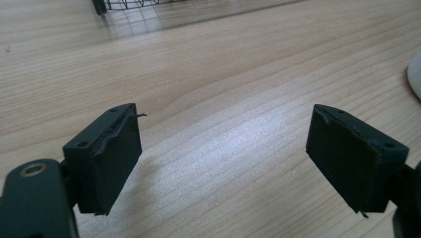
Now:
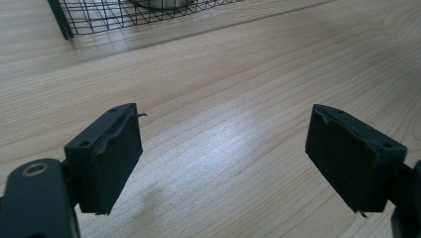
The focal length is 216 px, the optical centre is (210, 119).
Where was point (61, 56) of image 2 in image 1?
[92, 32]
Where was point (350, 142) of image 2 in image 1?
on the gripper
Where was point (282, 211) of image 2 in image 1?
[344, 217]
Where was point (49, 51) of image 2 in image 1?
[80, 27]
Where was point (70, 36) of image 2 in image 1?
[104, 11]
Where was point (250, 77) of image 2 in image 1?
[298, 63]
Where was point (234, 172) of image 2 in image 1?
[286, 167]
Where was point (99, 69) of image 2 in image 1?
[133, 48]
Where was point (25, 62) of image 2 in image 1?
[56, 38]
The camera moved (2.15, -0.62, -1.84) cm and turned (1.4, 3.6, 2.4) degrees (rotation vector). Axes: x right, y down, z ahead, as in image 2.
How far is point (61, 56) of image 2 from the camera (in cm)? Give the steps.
Match in image 1: (92, 32)
Lens distortion: small
Without the rotation = (92, 32) rotated by (-1.4, -3.6, -2.4) degrees = (71, 40)
Disparity in y = 40 - 56 = -16 px
Pixels from centre = 40 - 119 = -79 px
Depth = (focal length * move down - pixels from centre * move ahead) / disparity = (216 * (-0.62) - (-79) * (-1.84)) / (-16) = (-133.92 - 145.36) / (-16) = -279.28 / (-16) = 17.5 cm
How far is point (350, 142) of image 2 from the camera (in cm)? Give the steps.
Match in image 1: it moves with the camera, so can't triangulate
Depth ≈ 6.9 cm
